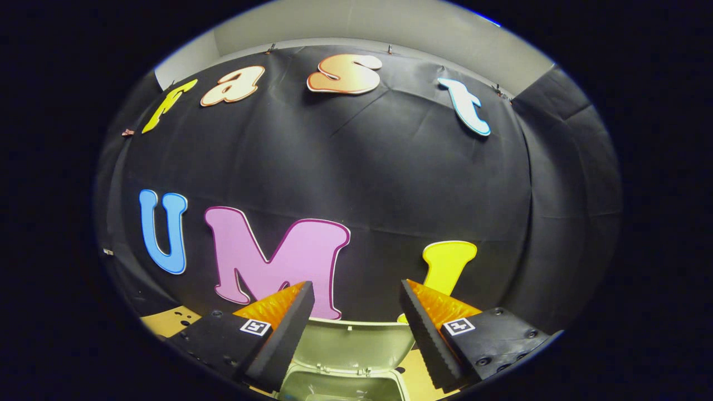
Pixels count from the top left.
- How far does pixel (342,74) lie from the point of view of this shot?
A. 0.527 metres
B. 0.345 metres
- B
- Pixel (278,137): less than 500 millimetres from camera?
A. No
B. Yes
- B
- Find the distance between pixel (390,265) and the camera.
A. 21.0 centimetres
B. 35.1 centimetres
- B
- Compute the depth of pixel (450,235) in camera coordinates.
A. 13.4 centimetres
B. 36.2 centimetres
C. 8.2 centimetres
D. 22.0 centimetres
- B
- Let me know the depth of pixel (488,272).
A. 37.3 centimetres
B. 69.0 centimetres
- A
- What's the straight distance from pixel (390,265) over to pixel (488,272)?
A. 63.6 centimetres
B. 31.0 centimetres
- B
